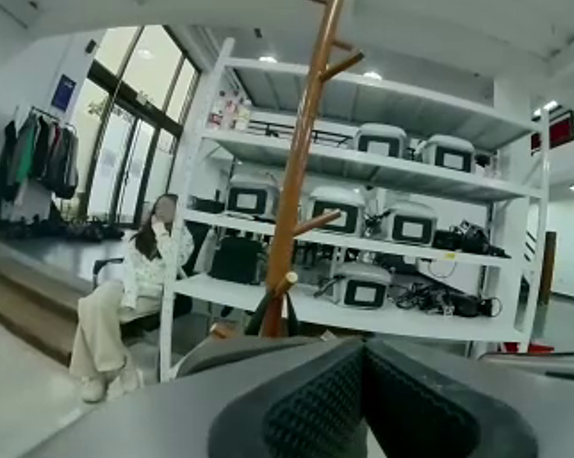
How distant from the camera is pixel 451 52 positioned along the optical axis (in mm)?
1591

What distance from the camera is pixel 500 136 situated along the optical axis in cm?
131.1

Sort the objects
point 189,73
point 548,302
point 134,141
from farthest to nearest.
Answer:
point 189,73 → point 134,141 → point 548,302

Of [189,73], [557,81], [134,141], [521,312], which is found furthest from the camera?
[189,73]

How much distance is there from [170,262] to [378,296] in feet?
3.57

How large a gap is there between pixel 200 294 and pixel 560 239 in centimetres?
638.9

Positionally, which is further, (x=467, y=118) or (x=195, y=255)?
(x=195, y=255)

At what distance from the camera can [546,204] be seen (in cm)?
103.3

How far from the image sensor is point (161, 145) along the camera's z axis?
19.951 ft

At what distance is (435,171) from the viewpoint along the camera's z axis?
1140mm

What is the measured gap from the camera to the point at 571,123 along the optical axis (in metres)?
2.84

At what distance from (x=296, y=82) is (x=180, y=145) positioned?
6011 millimetres

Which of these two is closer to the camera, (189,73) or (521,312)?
(521,312)

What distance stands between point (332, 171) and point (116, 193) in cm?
501.2

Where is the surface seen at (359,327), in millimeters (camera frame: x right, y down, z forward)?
(322, 468, 1196)

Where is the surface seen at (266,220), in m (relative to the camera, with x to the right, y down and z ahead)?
(-0.113, -0.048, 1.496)

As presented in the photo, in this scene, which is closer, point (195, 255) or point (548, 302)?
point (195, 255)

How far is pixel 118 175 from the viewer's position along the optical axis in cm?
507.5

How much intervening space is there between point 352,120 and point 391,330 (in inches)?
54.76

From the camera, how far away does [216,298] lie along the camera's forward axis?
1313 mm

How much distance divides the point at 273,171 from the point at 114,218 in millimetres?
4708

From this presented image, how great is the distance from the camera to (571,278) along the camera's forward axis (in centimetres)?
333.6

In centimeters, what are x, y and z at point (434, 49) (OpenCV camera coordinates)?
(107.7, -143.1, 161.7)
